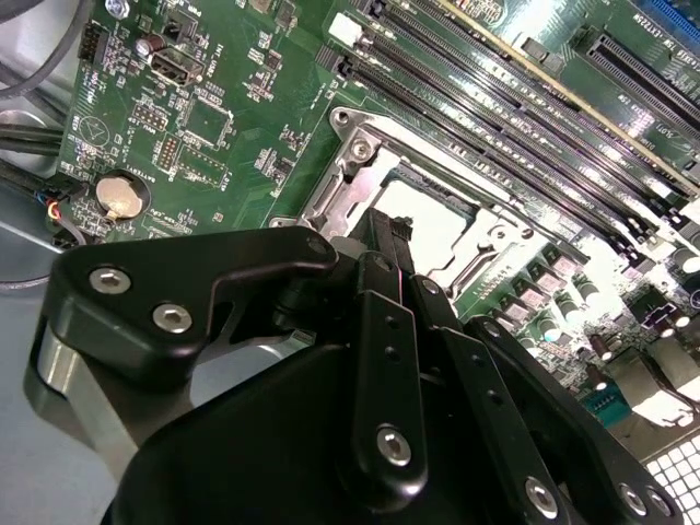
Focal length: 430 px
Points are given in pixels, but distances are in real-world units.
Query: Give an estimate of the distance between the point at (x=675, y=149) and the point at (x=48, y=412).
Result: 8 in.
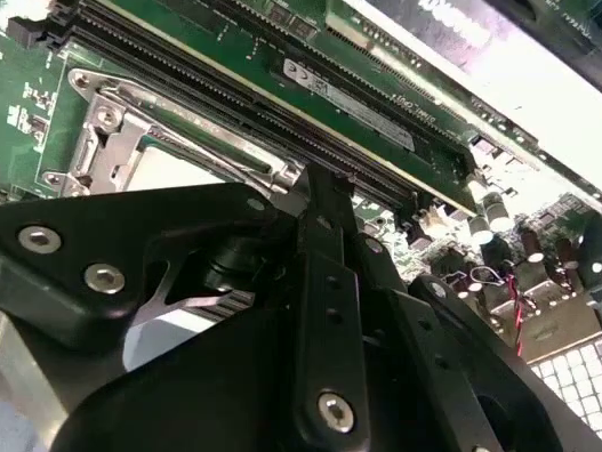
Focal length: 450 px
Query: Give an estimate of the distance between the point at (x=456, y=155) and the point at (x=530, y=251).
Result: 2 in.
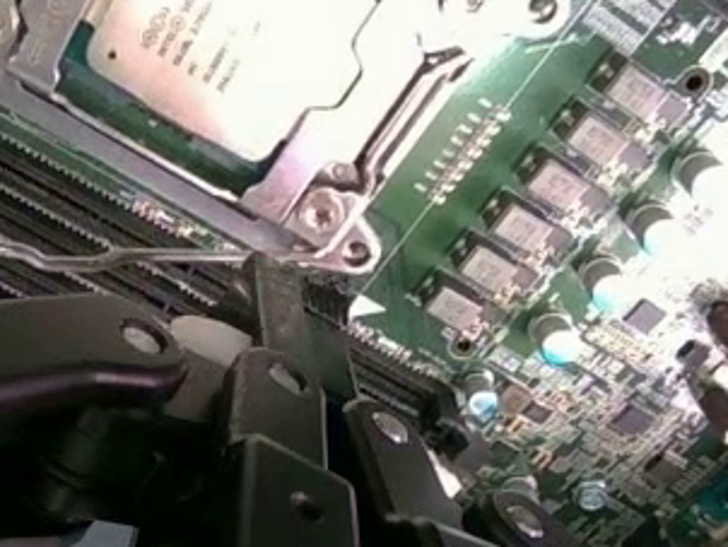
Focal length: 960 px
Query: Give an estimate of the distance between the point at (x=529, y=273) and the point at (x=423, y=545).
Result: 4 in.
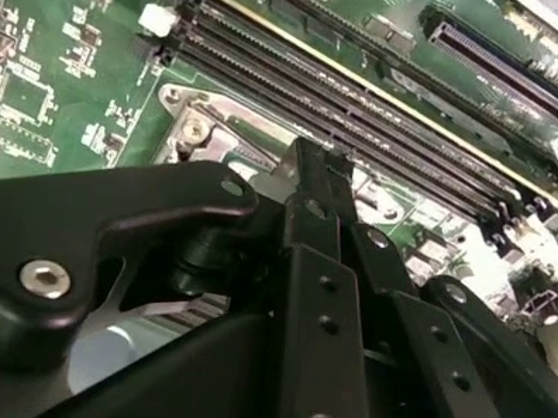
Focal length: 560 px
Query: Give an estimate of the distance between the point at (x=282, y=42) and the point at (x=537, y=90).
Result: 3 in.
